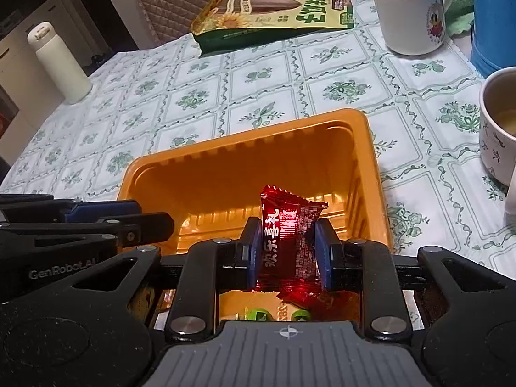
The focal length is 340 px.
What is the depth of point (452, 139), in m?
0.28
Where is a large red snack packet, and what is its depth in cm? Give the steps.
Pixel: (287, 264)
Opposite edges: (289, 286), (294, 194)
Size in pixels = √((294 − 289)² + (286 − 194)²) = 92 px
Physical size ≈ 3.8 cm
Depth = focal length × physical size / size in pixels = 340 × 3.8 / 92 = 14.0 cm
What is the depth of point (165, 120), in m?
0.45
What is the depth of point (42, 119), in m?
2.08
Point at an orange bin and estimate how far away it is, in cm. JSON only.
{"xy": [210, 183], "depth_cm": 29.0}
